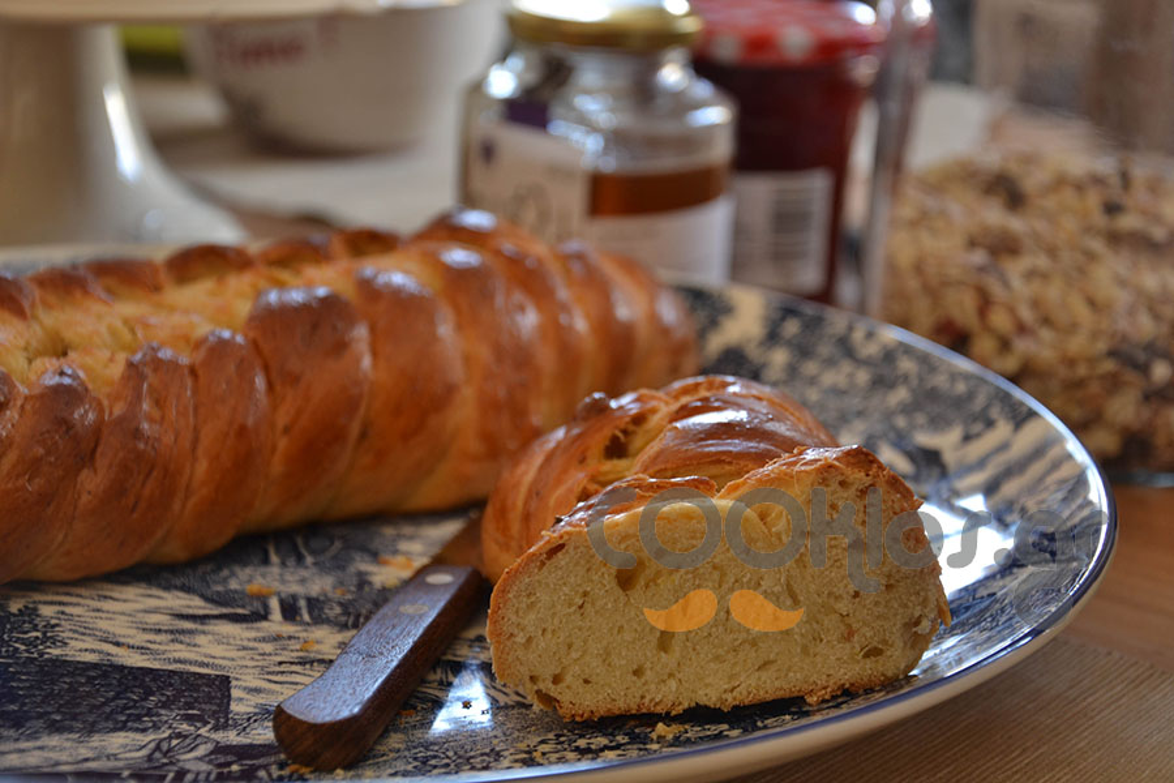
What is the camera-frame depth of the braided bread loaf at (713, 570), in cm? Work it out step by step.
Opposite edges: (480, 552), (934, 552)
Physical size across the line of sight ≈ 11.3 cm
Apparent size = 934 - 480 = 454 px
Focal length ≈ 2730 px
Distance = focal length * physical size / apparent size = 2730 * 11.3 / 454 = 67.9 cm
